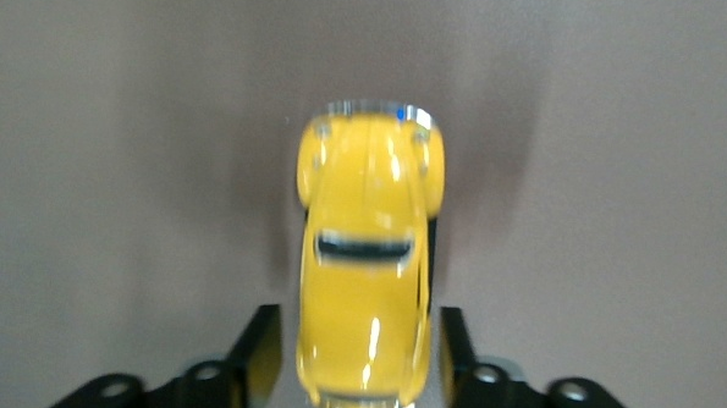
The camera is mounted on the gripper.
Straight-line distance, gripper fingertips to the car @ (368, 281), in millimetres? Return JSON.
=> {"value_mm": 43}
